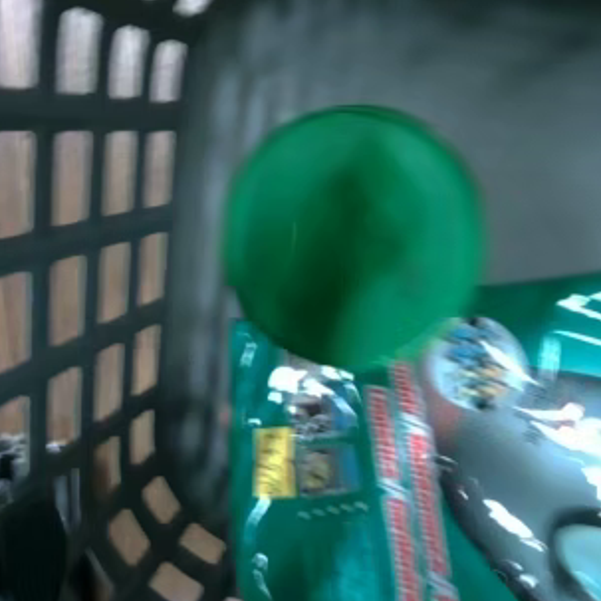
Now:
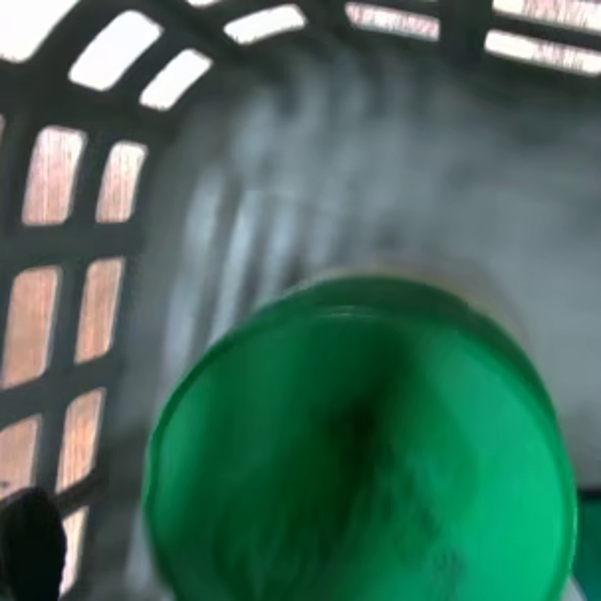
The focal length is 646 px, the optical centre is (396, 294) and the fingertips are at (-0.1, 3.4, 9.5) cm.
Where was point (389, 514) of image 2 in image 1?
[369, 240]
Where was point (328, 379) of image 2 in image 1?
[328, 160]
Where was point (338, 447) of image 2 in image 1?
[335, 201]
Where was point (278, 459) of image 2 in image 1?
[301, 214]
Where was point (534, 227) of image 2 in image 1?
[471, 89]
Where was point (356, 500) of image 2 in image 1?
[350, 234]
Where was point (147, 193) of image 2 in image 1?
[186, 83]
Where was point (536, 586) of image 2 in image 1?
[462, 279]
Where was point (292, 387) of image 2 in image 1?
[307, 167]
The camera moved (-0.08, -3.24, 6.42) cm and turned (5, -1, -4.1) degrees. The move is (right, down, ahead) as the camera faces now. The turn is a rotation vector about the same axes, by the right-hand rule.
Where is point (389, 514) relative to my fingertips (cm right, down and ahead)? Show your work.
Match in image 1: (369, 240)
Lens distortion: small
Without the rotation = (369, 240) rotated by (-5, 1, 4.1) degrees = (382, 295)
Parallax in y = 295 - 514 = -219 px
Pixels from centre = 295 - 294 = 1 px
Depth = (focal length * move down - pixels from centre * move ahead) / parallax = (646 * (-3.24) - 1 * 6.42) / (-219) = (-2093.04 - 6.42) / (-219) = -2099.46 / (-219) = 9.6 cm
Right of the camera = (x - centre x) * depth / focal length = (389 - 396) * 9.6 / 646 = -0.1 cm
Down from the camera = (y - centre y) * depth / focal length = (514 - 294) * 9.6 / 646 = 3.3 cm
From the fingertips = (right, down, depth) - fingertips = (-0.1, 3.3, 9.6) - (-0.1, 3.4, 9.5) = (0.0, -0.1, 0.1) cm
Between the fingers? yes
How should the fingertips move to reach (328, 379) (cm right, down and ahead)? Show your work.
Match in image 1: (328, 160)
Lens distortion: small
Without the rotation = (328, 160) rotated by (-5, 1, 4.1) degrees = (348, 214)
Parallax in y = 214 - 379 = -165 px
Pixels from centre = 214 - 294 = -80 px
Depth = (focal length * move down - pixels from centre * move ahead) / parallax = (646 * (-3.24) - (-80) * 6.42) / (-165) = (-2093.04 - (-513.6)) / (-165) = -1579.44 / (-165) = 9.6 cm
Right of the camera = (x - centre x) * depth / focal length = (328 - 396) * 9.6 / 646 = -1.0 cm
Down from the camera = (y - centre y) * depth / focal length = (379 - 294) * 9.6 / 646 = 1.3 cm
From the fingertips = (right, down, depth) - fingertips = (-1.0, 1.3, 9.6) - (-0.1, 3.4, 9.5) = (-0.9, -2.1, 0.1) cm
Between the fingers? no
